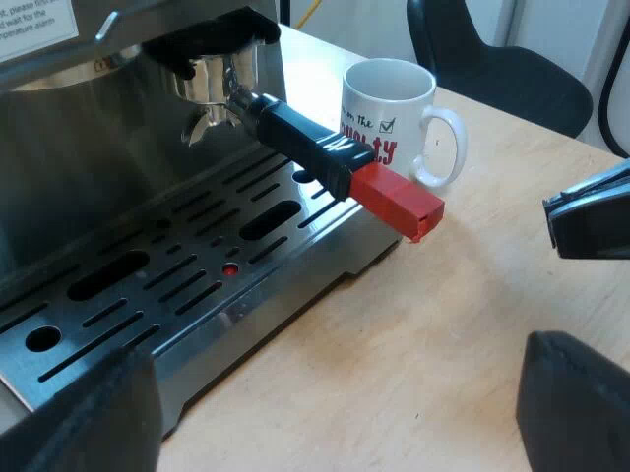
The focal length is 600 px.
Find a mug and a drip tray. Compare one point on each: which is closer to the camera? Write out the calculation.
Mug: pixel (388, 110), depth ≈ 49.4 cm
Drip tray: pixel (207, 270), depth ≈ 38.9 cm
Depths: 38.9 < 49.4
Answer: drip tray
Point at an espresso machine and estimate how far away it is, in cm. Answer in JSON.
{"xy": [167, 235], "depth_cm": 41.3}
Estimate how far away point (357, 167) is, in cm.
30.4
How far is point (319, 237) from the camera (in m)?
0.417
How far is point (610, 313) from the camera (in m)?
0.453
